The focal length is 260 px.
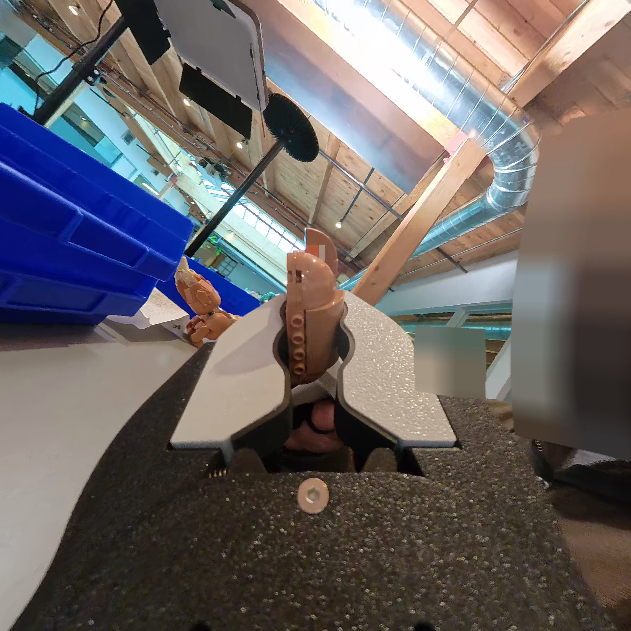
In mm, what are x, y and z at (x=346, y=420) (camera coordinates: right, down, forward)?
(9, 29, 72)

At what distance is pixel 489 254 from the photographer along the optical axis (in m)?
3.398

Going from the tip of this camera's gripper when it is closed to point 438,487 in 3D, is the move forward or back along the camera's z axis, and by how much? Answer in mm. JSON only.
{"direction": "back", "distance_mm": 93}

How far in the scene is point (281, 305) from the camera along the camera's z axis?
0.374 ft

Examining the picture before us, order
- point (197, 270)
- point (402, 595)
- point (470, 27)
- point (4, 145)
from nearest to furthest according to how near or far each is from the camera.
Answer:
point (402, 595)
point (4, 145)
point (197, 270)
point (470, 27)

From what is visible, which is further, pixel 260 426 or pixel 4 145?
pixel 4 145

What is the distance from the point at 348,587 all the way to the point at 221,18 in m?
0.798

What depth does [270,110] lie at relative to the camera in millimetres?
1508

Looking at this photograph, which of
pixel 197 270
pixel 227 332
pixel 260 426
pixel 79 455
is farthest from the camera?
pixel 197 270

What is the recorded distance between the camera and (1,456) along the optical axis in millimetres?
117

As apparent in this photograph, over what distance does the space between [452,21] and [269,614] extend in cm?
303.1

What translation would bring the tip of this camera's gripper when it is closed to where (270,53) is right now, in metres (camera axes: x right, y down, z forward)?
(-0.335, -1.969, 1.854)

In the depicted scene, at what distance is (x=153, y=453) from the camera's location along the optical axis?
6.0 centimetres

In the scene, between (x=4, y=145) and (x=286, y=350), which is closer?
(x=286, y=350)

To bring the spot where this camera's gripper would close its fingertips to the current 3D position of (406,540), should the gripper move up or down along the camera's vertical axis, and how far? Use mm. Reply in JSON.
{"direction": "down", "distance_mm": 47}

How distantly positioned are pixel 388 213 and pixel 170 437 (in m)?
4.363

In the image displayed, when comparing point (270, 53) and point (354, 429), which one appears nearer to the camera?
point (354, 429)

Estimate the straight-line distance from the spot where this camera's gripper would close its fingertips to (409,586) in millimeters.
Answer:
117

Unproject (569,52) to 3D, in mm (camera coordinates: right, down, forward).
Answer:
(1383, -1433, 1444)

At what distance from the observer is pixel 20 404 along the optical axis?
14.5 centimetres

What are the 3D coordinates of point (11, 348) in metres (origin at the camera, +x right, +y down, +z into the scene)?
(-0.202, 0.022, 0.176)

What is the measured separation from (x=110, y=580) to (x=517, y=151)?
2.262 metres

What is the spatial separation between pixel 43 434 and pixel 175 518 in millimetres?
152

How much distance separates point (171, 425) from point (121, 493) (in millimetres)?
16

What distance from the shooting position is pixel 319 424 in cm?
21.0

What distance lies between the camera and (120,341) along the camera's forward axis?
0.285 metres

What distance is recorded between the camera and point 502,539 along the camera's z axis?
0.145ft
